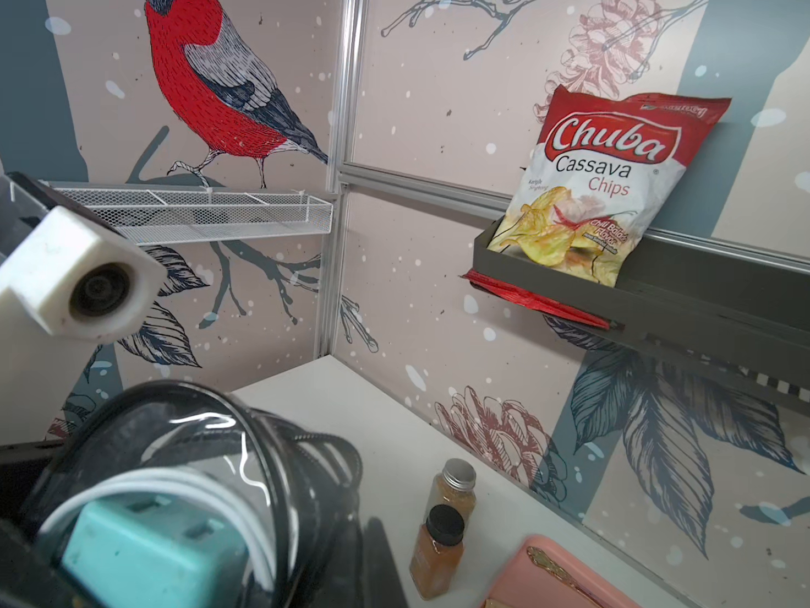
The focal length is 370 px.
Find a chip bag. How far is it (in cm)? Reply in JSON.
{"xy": [615, 152], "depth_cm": 42.0}
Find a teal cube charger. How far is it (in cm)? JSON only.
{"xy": [157, 556], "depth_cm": 8.3}
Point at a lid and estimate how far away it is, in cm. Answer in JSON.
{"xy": [443, 519], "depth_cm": 43.6}
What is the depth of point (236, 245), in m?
0.72
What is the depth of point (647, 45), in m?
0.45
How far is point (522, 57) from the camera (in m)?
0.55
